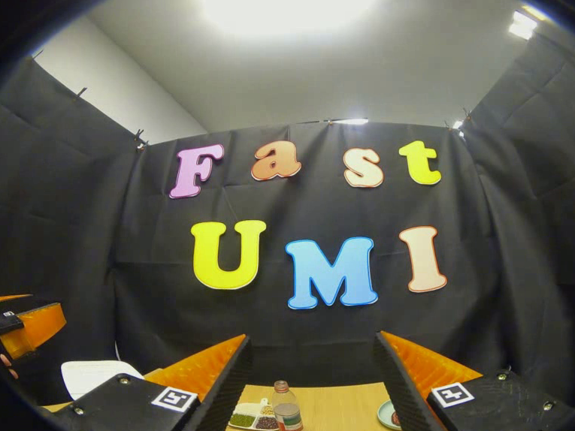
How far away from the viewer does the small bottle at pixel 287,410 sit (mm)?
355 mm.
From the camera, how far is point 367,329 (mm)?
777 mm.
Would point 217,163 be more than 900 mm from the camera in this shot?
Yes.
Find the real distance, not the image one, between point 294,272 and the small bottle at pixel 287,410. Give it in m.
0.616 m.
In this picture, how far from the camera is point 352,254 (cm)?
91.4 cm.
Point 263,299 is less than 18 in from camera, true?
No.
